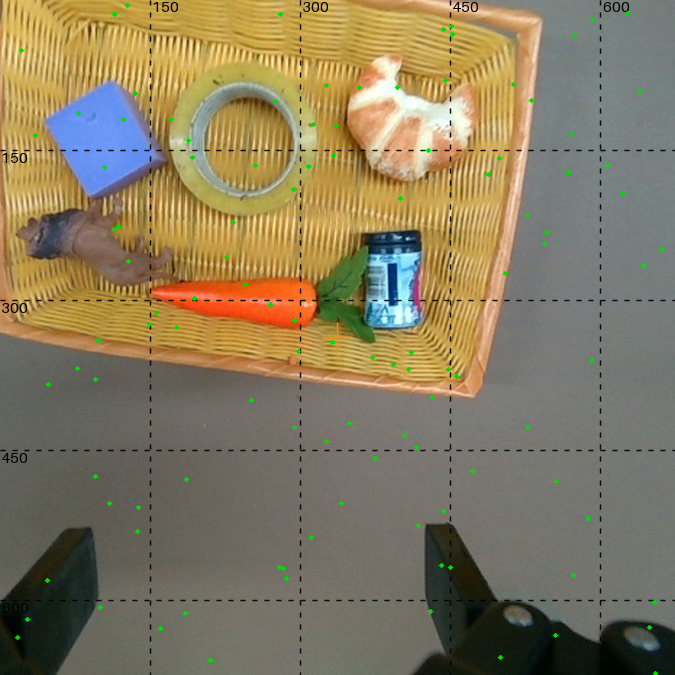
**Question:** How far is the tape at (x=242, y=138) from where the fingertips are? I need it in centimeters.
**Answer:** 38.0

